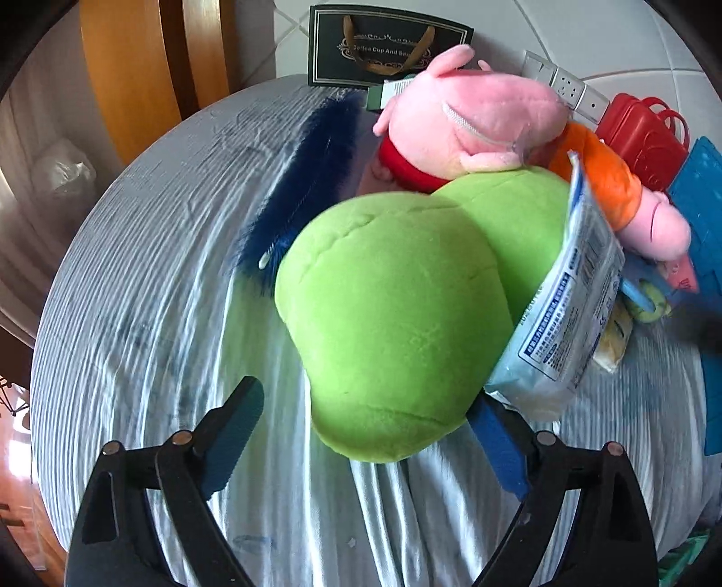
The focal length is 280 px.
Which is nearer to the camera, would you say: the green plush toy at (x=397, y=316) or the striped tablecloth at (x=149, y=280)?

The green plush toy is the nearer one.

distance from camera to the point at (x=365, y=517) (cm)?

It's 12.2 cm away.

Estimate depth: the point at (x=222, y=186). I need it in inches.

Roughly 9.4 in from the viewpoint.

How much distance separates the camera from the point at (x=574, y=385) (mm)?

About 80 mm from the camera.

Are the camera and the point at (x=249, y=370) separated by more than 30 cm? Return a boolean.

false

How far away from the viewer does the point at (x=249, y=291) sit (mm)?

Maybe 186 mm.

